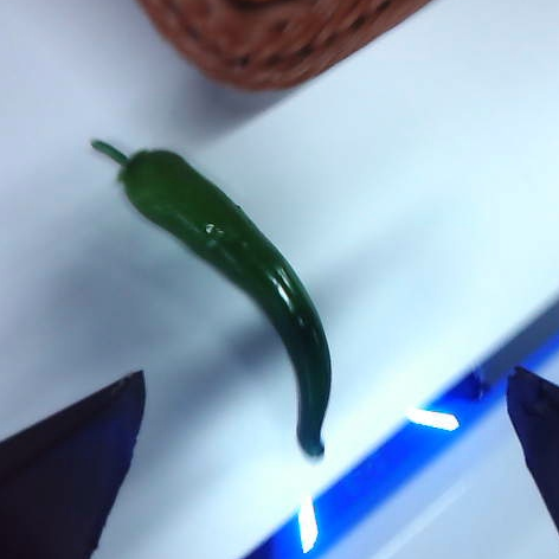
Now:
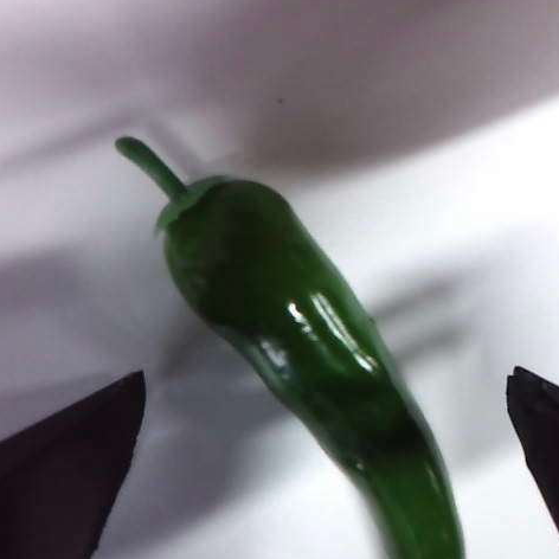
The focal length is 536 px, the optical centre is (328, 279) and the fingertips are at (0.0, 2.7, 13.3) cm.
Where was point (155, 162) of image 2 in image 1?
[112, 149]
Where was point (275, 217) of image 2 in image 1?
[175, 164]
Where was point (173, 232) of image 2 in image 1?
[126, 180]
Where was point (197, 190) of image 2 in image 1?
[132, 156]
